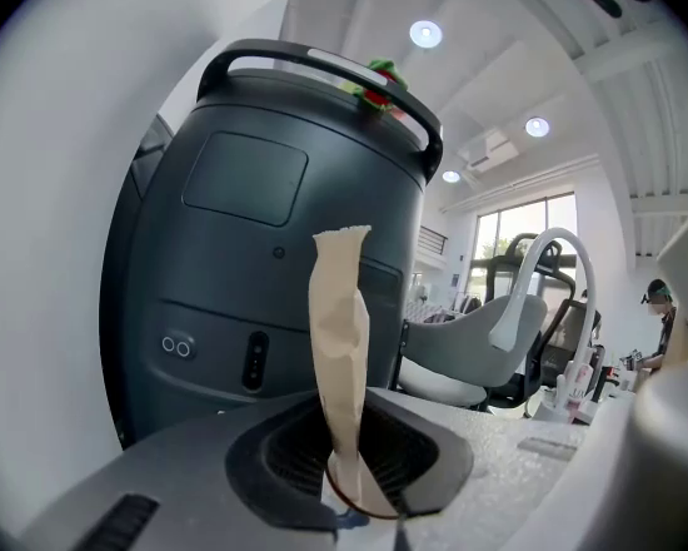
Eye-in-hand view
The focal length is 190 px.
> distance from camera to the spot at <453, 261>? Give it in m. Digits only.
5.961
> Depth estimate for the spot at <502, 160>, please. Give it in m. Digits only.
3.743
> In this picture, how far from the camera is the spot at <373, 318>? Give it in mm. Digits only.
303
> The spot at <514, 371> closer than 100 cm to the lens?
yes
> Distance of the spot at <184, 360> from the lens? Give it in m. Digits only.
0.203
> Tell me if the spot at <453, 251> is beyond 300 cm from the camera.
yes
